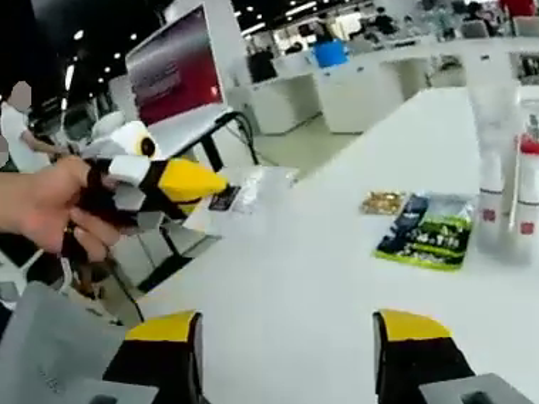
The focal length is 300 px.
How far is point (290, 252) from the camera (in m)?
0.425
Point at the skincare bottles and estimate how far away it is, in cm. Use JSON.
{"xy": [532, 187], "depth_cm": 21.9}
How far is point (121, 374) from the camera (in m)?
0.060
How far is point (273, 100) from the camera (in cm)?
367.8
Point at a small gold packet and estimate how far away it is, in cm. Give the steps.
Location: (383, 204)
Edge pixels: (363, 202), (402, 204)
Span in the image = √((402 - 363)² + (204 - 202)²) = 39 px
Actual span ≈ 6.3 cm
Depth = focal length · actual span / span in the image = 300 · 6.3 / 39 = 48.5 cm
